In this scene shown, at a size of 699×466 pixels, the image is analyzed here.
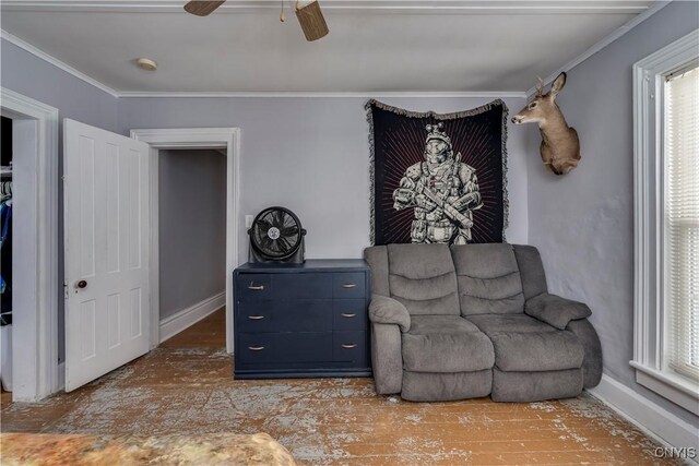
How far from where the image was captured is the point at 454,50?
210cm

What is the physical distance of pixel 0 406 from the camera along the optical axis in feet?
6.55

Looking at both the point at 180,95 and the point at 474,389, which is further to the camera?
the point at 180,95

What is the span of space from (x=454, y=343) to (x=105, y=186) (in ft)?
9.21

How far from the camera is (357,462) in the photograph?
153cm

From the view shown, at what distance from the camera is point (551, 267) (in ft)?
8.35

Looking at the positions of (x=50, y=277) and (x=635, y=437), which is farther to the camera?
(x=50, y=277)

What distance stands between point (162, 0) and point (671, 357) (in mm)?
3328

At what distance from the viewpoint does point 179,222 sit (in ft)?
11.3

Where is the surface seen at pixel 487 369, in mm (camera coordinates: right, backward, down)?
(892, -1962, 881)

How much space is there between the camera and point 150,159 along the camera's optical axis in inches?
112

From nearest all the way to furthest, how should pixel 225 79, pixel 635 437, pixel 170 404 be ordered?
pixel 635 437
pixel 170 404
pixel 225 79

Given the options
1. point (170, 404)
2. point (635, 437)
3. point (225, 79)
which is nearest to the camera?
point (635, 437)

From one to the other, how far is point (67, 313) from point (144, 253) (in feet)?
2.44

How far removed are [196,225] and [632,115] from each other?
4.16m

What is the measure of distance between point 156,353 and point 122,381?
0.51 m

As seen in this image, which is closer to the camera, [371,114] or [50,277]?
[50,277]

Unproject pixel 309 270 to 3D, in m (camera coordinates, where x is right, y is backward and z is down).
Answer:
(-0.30, -2.30, 0.28)

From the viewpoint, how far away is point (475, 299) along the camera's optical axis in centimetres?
251

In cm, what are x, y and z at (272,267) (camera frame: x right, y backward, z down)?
(-60, -237, 27)

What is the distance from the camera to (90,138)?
7.35 ft

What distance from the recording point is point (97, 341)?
2.29 metres

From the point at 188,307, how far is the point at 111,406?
5.42ft
